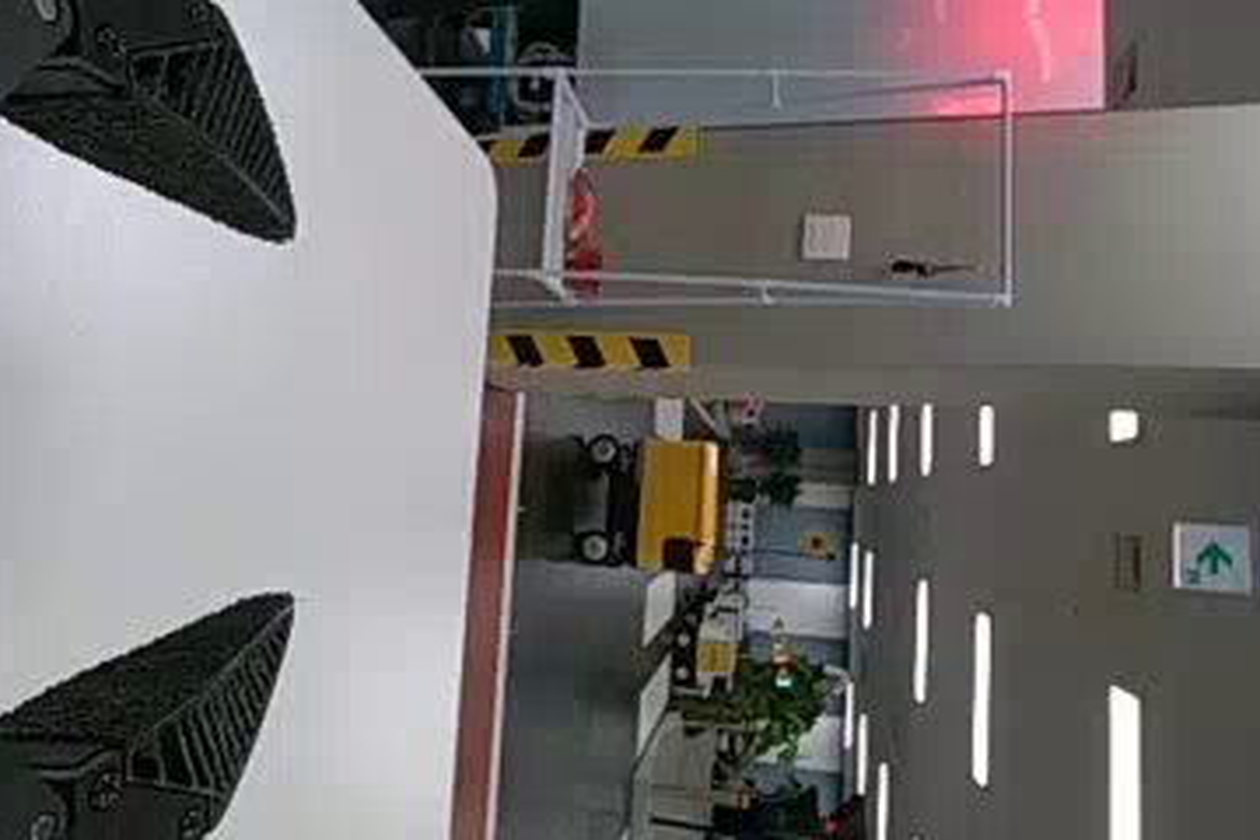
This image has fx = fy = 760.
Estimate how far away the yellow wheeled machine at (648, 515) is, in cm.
416.8
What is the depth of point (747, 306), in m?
2.13
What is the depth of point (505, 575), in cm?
311.9
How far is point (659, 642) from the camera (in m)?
7.40
